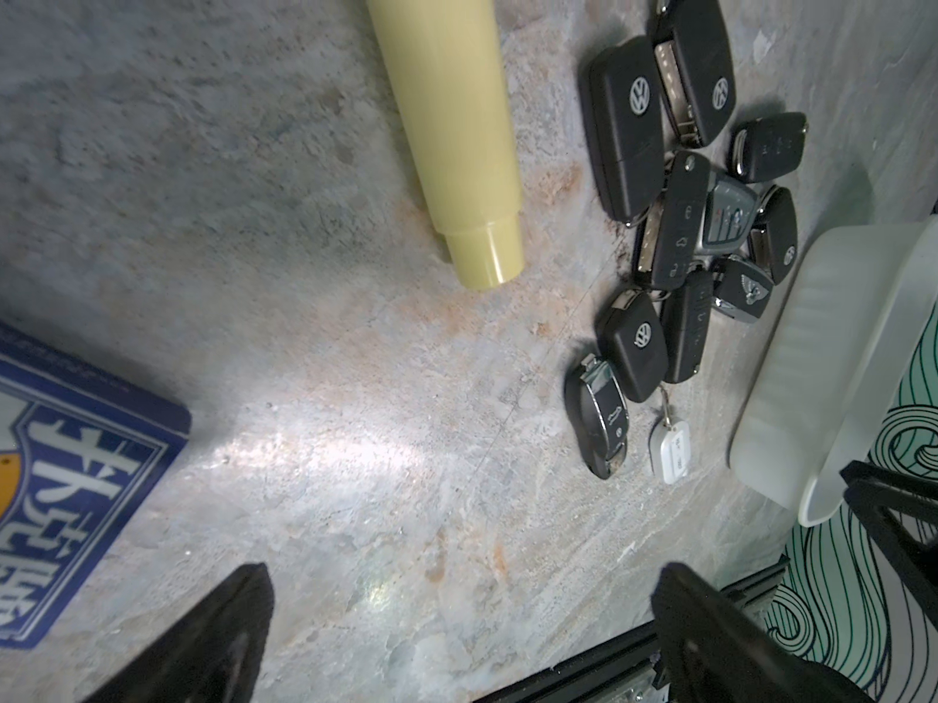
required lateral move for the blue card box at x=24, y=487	Left.
